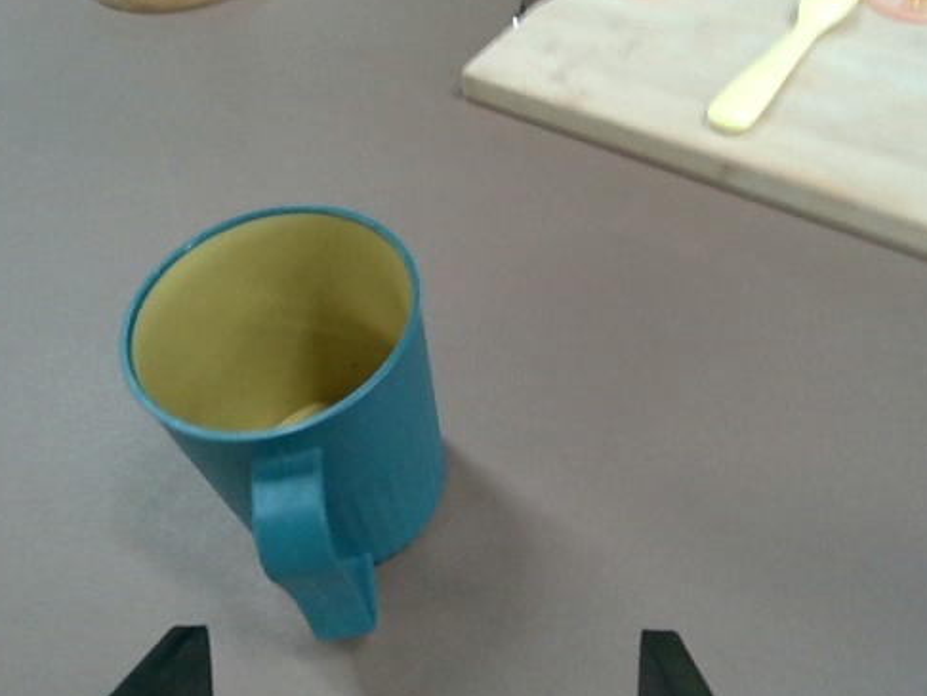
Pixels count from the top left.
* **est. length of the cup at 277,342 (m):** 0.116
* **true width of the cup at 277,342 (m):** 0.070
